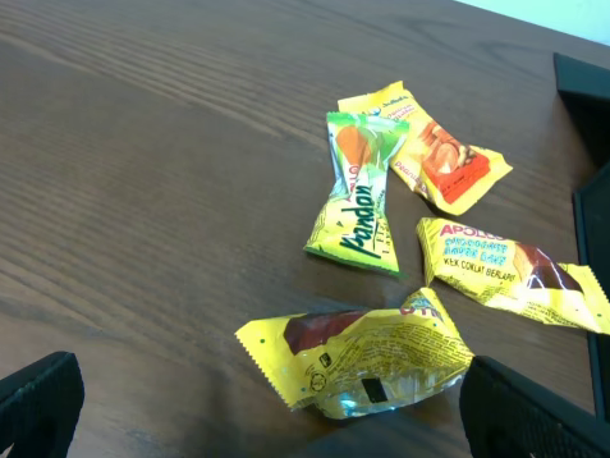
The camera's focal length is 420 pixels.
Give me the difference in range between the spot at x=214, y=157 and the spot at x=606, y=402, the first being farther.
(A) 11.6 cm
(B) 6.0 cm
B
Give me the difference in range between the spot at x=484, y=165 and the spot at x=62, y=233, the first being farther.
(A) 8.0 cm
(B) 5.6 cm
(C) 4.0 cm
B
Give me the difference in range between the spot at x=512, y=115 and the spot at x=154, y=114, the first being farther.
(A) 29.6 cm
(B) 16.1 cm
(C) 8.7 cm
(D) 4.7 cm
C
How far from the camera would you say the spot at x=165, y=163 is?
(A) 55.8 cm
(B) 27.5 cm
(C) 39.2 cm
B
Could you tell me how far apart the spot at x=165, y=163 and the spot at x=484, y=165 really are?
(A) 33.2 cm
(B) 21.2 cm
B
